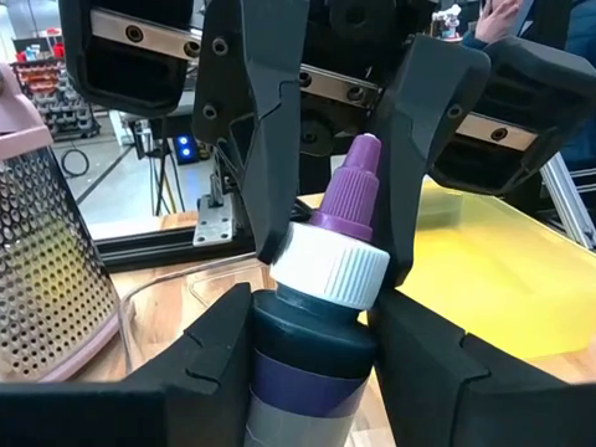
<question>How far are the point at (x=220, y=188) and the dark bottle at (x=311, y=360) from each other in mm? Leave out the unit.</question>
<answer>449</answer>
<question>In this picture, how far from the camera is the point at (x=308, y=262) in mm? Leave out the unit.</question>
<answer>84</answer>
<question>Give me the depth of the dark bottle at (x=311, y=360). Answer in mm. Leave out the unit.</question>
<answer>80</answer>
